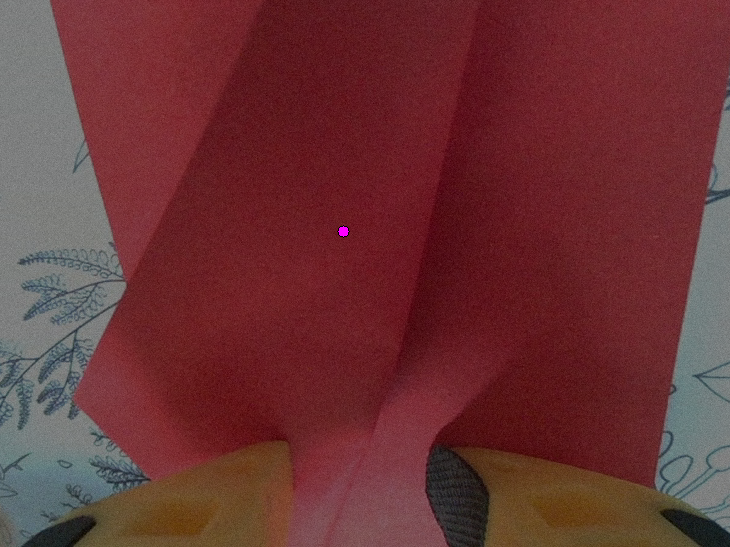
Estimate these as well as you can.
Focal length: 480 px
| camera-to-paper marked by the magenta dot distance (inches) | 3 |
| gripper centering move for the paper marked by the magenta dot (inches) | 0 to the left, 2 up |
